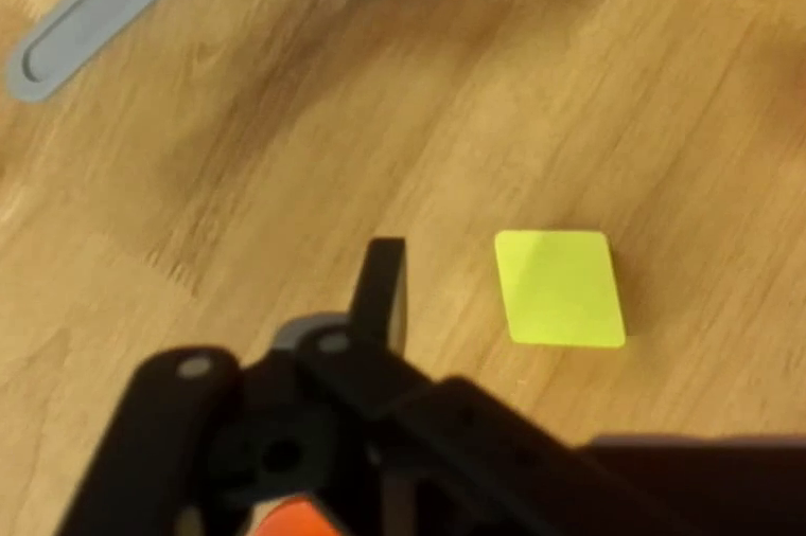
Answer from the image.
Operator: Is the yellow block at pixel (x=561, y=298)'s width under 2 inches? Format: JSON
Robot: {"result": true}
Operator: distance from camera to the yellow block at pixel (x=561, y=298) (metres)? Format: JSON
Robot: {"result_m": 0.192}
